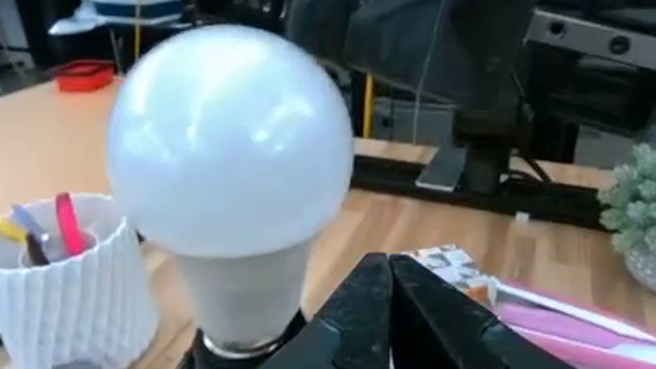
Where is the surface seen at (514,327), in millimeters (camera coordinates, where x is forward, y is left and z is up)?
(425, -159, -122)

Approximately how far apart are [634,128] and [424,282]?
5.10 inches

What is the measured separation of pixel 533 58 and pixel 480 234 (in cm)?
43.1

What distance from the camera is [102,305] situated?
1.240 feet

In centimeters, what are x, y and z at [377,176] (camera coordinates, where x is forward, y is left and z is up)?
(70.8, -7.0, 1.1)

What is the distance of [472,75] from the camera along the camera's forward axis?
16.7cm

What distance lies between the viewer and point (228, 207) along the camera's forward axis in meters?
0.109

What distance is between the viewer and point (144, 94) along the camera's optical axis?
0.109 meters

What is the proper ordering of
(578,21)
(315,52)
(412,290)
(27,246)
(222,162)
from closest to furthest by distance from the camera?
(412,290) → (222,162) → (315,52) → (578,21) → (27,246)

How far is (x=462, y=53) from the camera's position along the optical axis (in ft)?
0.527

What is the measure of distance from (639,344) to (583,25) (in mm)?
338

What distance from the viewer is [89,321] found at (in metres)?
0.375

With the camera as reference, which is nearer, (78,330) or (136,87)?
(136,87)

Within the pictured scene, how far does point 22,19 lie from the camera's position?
3.284 m

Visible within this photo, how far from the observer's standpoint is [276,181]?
0.363 ft

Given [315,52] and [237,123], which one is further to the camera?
[315,52]

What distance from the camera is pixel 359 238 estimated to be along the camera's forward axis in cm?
58.8

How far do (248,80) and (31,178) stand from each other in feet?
2.655

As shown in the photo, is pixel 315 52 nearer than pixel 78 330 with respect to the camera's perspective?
Yes

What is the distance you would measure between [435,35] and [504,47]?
3.8cm

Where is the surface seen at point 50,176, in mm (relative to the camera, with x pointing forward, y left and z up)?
(788, 435, 12)

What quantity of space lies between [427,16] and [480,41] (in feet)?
0.130

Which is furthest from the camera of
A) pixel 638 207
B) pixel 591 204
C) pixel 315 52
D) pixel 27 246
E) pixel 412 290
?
pixel 591 204
